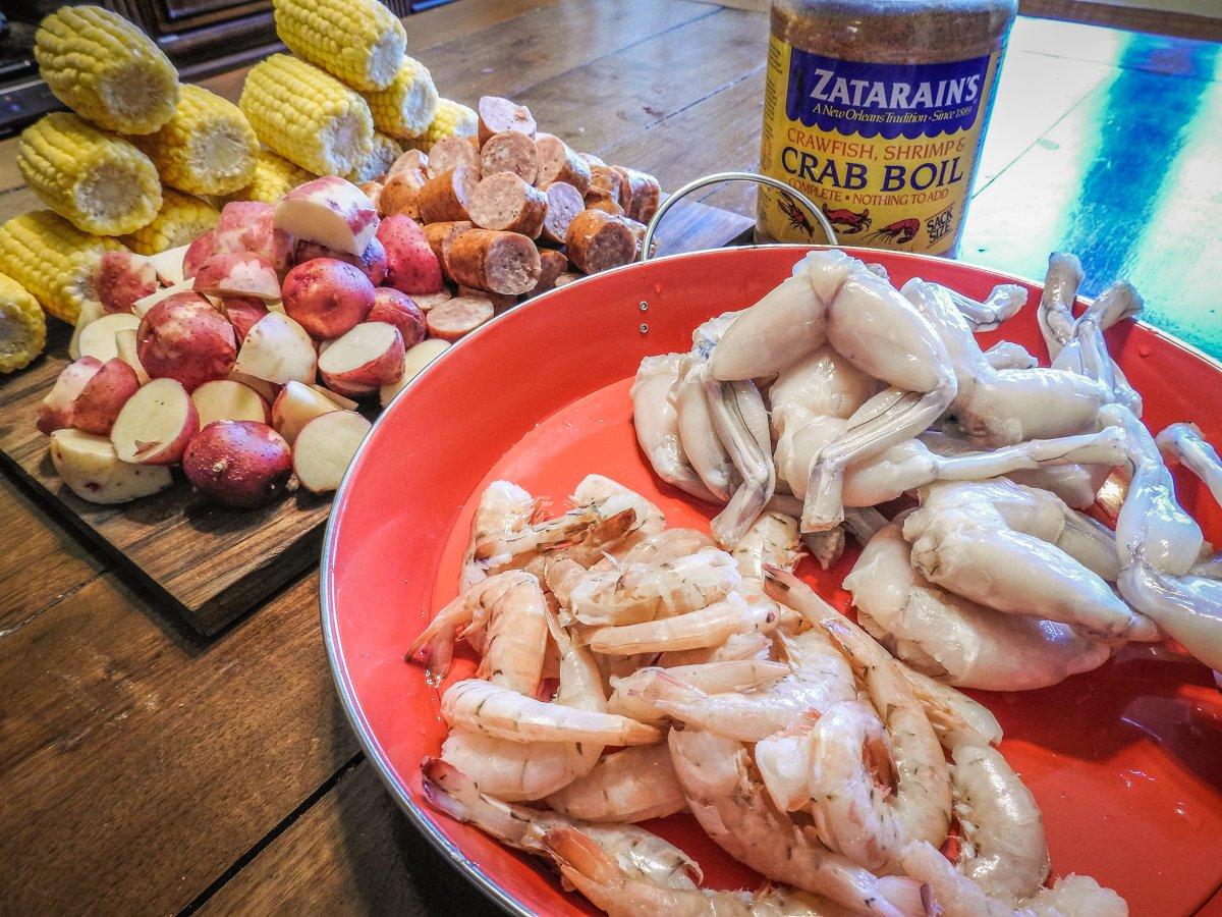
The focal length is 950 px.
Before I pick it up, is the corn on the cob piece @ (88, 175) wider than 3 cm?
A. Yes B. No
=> A
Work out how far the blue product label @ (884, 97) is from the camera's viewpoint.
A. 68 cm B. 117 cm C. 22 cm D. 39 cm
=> D
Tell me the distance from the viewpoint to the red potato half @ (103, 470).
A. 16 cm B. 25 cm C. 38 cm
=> C
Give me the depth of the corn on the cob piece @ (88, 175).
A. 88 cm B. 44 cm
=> B
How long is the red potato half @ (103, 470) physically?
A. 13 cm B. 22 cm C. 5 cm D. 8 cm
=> C
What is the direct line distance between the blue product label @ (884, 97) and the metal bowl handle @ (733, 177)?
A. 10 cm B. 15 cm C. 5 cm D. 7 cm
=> D
